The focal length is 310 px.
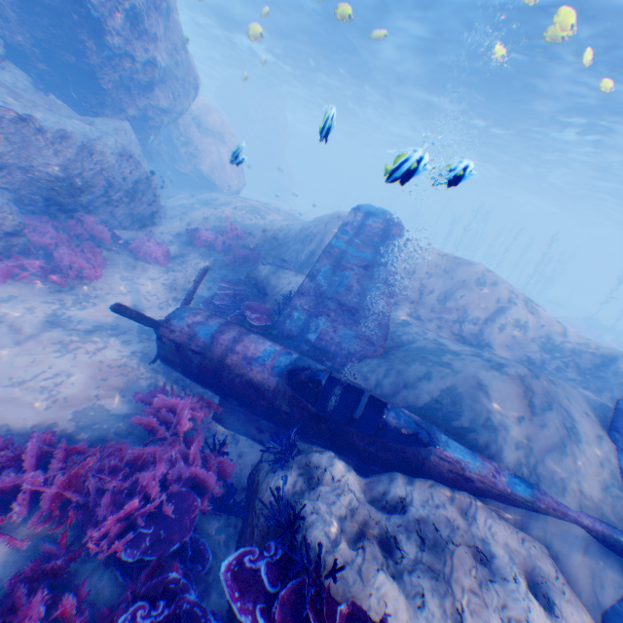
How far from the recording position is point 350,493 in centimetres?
424

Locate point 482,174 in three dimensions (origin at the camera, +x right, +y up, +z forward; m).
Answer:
(24.71, 19.79, 45.06)

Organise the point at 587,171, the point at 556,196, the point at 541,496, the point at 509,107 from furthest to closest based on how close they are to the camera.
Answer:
1. the point at 556,196
2. the point at 587,171
3. the point at 509,107
4. the point at 541,496

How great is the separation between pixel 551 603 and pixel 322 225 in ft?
39.4

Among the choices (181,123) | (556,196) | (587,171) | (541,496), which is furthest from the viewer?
(556,196)

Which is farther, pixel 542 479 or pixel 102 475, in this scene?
pixel 542 479

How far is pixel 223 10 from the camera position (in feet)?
73.2

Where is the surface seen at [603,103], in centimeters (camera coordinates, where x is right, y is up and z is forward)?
(1581, 1127, 1689)

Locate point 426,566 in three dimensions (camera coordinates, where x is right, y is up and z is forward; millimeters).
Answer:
(1281, -2827, 3459)

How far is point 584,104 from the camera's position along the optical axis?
694 inches

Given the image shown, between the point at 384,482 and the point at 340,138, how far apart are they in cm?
6408

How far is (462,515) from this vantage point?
4.46 metres

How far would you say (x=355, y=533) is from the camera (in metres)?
3.78

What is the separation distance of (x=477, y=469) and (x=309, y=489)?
2552mm

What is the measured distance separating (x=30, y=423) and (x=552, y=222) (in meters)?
85.7

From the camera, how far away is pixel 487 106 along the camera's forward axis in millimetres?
22375

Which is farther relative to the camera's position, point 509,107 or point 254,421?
point 509,107

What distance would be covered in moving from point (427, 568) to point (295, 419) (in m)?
2.75

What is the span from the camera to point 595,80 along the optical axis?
15203 millimetres

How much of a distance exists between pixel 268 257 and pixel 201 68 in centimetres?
4498

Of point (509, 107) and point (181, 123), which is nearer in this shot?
point (181, 123)

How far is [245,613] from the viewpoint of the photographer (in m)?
2.71

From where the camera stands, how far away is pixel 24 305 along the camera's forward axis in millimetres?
7023
